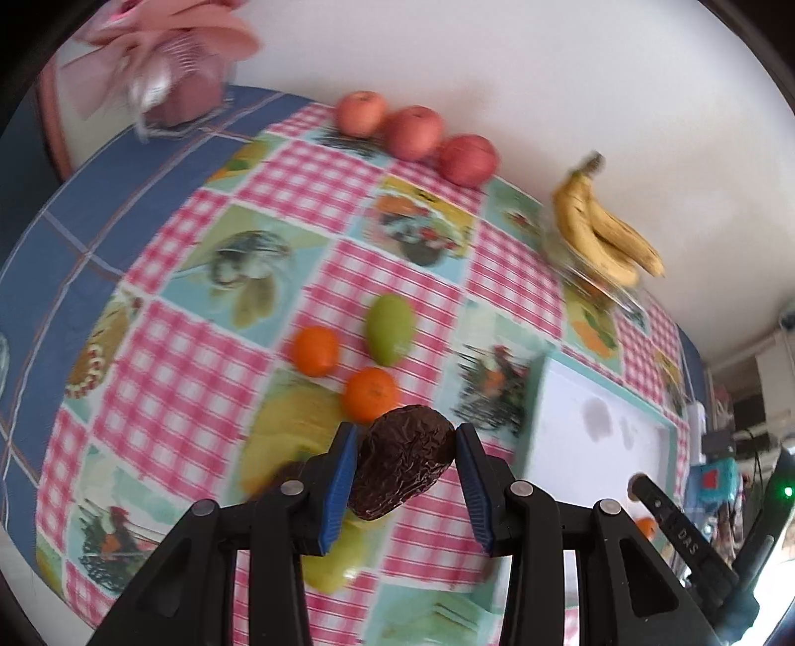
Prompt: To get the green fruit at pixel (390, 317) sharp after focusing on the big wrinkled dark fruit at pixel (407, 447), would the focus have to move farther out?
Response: yes

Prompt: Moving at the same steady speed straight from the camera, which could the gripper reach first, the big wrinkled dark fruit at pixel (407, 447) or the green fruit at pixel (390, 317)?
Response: the big wrinkled dark fruit

